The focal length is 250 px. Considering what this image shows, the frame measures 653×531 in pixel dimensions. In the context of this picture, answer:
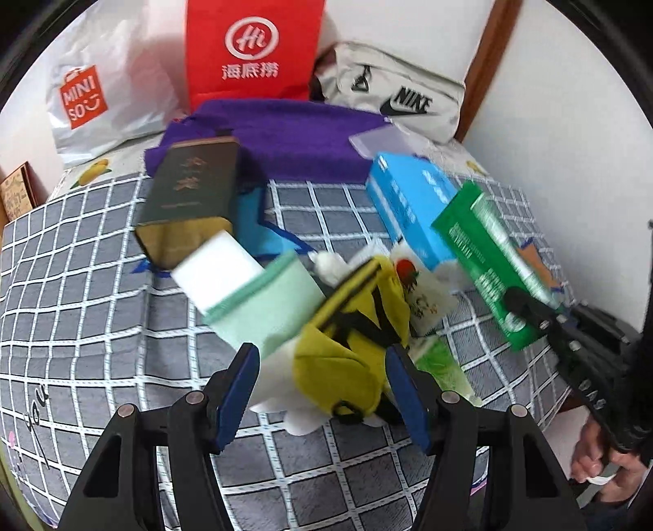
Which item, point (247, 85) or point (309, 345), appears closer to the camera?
point (309, 345)

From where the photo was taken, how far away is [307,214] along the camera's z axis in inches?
9.83

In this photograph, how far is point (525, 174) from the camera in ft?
1.505

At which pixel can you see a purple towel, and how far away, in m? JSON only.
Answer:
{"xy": [286, 135], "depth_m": 0.330}

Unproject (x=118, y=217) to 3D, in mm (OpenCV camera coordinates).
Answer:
(-224, -73, 201)

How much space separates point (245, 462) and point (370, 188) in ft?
0.969

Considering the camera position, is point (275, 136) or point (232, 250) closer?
point (232, 250)

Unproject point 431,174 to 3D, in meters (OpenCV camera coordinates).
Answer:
(0.120, -0.121, 0.239)

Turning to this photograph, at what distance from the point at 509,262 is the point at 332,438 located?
0.174 meters

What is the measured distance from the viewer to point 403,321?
172mm

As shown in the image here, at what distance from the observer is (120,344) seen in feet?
0.466

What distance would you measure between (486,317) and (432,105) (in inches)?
17.39

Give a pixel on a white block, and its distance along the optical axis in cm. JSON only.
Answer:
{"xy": [216, 271], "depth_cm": 14.9}

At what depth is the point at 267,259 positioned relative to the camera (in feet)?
0.699

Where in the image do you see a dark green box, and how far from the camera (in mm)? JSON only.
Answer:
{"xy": [192, 192], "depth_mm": 160}

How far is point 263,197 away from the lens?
25.2 cm

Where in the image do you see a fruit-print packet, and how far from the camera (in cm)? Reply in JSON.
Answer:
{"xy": [425, 294], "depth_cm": 17.3}

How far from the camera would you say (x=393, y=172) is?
23.2 centimetres

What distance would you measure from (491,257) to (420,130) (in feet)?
1.388

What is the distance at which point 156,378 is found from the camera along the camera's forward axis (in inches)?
5.37

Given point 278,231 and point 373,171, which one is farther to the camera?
point 373,171
